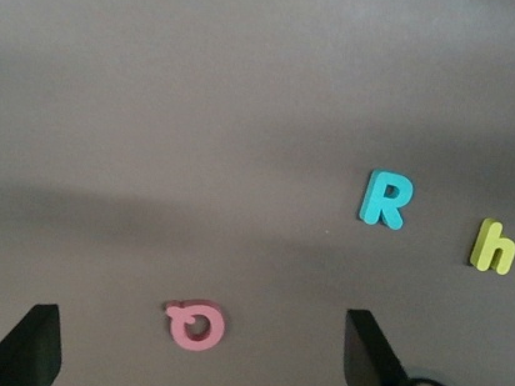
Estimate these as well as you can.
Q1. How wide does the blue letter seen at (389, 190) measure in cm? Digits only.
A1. 2.5

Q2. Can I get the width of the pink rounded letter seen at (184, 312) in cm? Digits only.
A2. 3.3

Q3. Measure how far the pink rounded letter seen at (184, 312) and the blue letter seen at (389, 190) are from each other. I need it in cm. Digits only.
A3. 14.6

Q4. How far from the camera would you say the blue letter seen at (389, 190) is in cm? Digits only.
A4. 29.7

